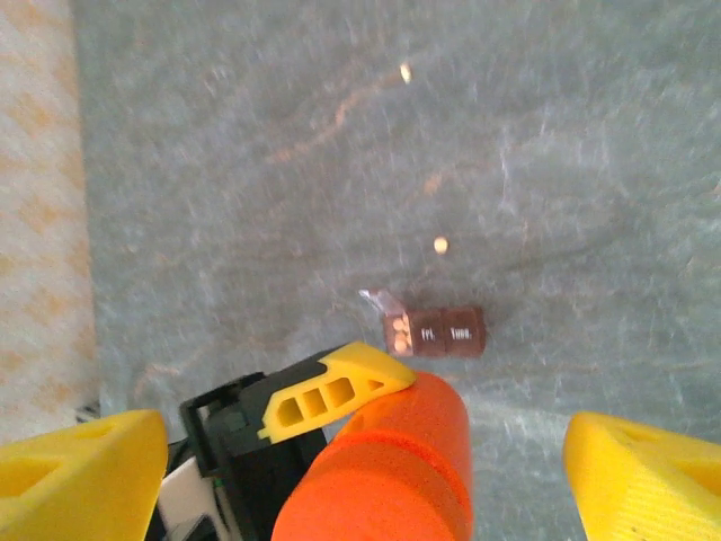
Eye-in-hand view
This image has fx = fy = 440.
How much farther from the viewer is the spot at pixel 229,132 than the containers at pixel 445,331? Round it.
Answer:
about 13 cm
distance the bottle at pixel 394,475 and the containers at pixel 445,331
Round it.
Answer:
about 26 cm
From this vantage point, how far off is the spot at pixel 229,443? Round it.
Answer:
about 18 cm
I need to know which of the bottle at pixel 394,475 and the spot at pixel 424,343 is farther from the camera.
Answer:
the spot at pixel 424,343
Now find how far the spot at pixel 229,132 is from the spot at pixel 229,443. Round it.
Answer:
about 38 cm
